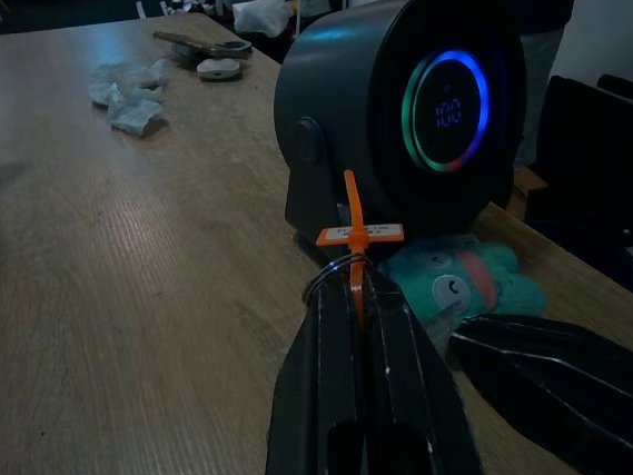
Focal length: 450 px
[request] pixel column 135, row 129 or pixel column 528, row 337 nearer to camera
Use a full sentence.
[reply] Of pixel column 135, row 129 and pixel column 528, row 337, the one in front from the camera's view is pixel column 528, row 337.
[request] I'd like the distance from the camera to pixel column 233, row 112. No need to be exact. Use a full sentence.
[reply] The camera sees pixel column 233, row 112 at a depth of 543 mm.
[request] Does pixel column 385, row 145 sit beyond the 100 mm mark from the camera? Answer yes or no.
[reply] Yes.
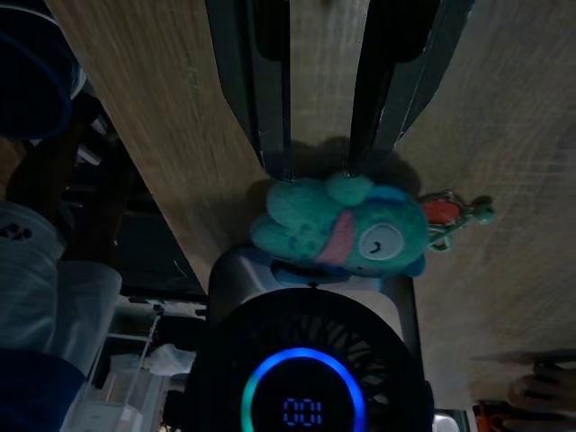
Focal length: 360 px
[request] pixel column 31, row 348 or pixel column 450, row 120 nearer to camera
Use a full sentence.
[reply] Of pixel column 31, row 348 and pixel column 450, row 120, the one in front from the camera's view is pixel column 450, row 120.
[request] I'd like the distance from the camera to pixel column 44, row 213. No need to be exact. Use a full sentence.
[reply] The camera sees pixel column 44, row 213 at a depth of 833 mm.
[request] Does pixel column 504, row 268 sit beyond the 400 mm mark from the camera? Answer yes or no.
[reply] No.
